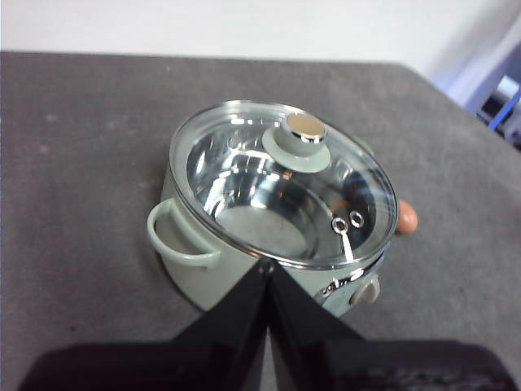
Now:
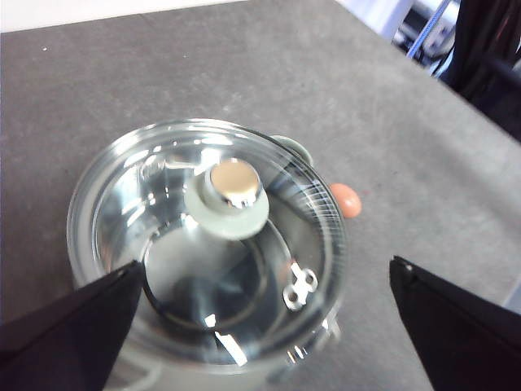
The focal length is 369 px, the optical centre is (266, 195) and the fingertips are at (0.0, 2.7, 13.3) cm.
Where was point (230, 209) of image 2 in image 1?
[299, 147]
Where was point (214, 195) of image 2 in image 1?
[288, 131]
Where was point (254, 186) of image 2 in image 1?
[319, 135]
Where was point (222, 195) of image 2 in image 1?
[295, 133]
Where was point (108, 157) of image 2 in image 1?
[212, 115]
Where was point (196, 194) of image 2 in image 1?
[273, 140]
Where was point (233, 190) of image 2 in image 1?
[303, 132]
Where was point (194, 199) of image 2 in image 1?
[271, 143]
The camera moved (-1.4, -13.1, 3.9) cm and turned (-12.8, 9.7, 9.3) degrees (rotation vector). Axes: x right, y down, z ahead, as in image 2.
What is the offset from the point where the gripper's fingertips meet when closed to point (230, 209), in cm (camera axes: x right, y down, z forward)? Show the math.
Match in image 1: (299, 147)
Lens distortion: small
Without the rotation = (299, 147) rotated by (12.8, -9.7, -9.3) degrees = (221, 59)
Shift in y = 59 − 209 = -150 px
Pixels from centre = 59 − 195 = -136 px
Depth = (focal length × move down − pixels from centre × move ahead) / shift = (369 × (-13.1) − (-136) × 3.9) / (-150) = (-4833.9 − (-530.4)) / (-150) = -4303.5 / (-150) = 28.7 cm
Right of the camera = (x − centre x) × depth / focal length = (230 − 266) × 28.7 / 369 = -2.8 cm
Down from the camera = (y − centre y) × depth / focal length = (209 − 195) × 28.7 / 369 = 1.1 cm
Offset = (right, down, depth) − fingertips = (-2.8, 1.1, 28.7) − (0.0, 2.7, 13.3) = (-2.8, -1.6, 15.4) cm
Between the fingers? no
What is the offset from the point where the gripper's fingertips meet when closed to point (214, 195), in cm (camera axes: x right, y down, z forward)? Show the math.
Match in image 1: (288, 131)
Lens distortion: small
Without the rotation = (288, 131) rotated by (12.8, -9.7, -9.3) degrees = (206, 43)
Shift in y = 43 − 195 = -152 px
Pixels from centre = 43 − 195 = -152 px
Depth = (focal length × move down − pixels from centre × move ahead) / shift = (369 × (-13.1) − (-152) × 3.9) / (-152) = (-4833.9 − (-592.8)) / (-152) = -4241.1 / (-152) = 27.9 cm
Right of the camera = (x − centre x) × depth / focal length = (214 − 266) × 27.9 / 369 = -3.9 cm
Down from the camera = (y − centre y) × depth / focal length = (195 − 195) × 27.9 / 369 = 0.0 cm
Offset = (right, down, depth) − fingertips = (-3.9, 0.0, 27.9) − (0.0, 2.7, 13.3) = (-3.9, -2.7, 14.6) cm
Between the fingers? no
